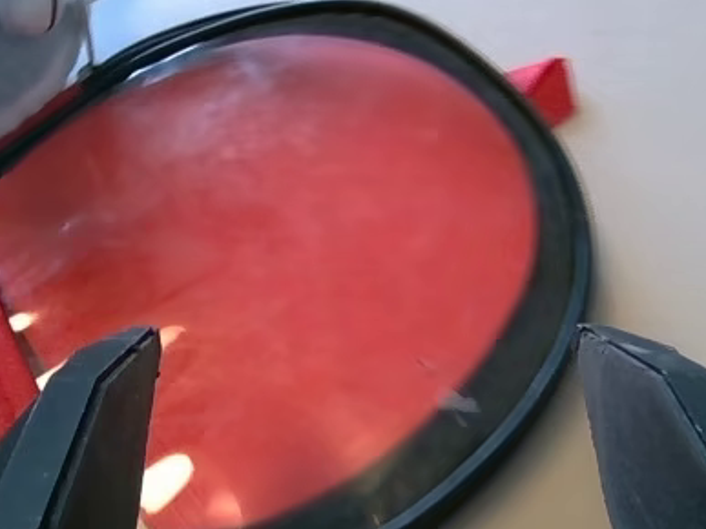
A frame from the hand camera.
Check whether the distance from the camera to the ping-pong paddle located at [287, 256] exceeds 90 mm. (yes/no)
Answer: yes
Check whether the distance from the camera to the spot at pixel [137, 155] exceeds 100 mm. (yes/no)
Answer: yes
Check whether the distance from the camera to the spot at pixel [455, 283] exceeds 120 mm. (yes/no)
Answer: yes
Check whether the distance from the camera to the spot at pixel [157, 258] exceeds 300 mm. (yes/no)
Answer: no
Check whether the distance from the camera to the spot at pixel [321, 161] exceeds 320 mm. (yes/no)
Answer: no
